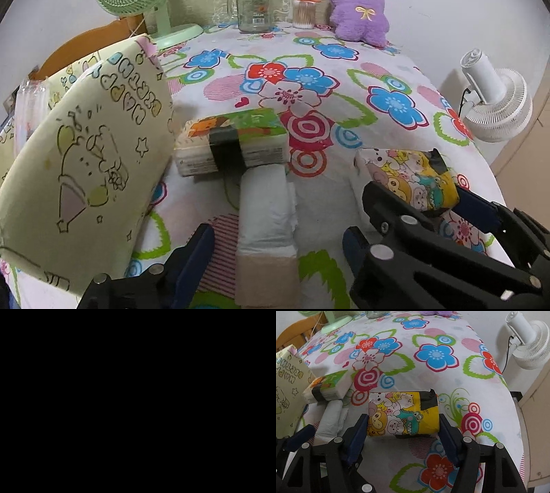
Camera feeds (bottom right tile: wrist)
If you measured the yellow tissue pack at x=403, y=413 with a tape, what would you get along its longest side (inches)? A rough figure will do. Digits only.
3
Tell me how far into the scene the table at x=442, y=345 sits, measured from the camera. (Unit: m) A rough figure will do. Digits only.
0.23
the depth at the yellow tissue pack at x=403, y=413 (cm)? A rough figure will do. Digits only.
11
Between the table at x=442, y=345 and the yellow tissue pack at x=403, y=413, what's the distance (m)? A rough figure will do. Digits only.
0.18
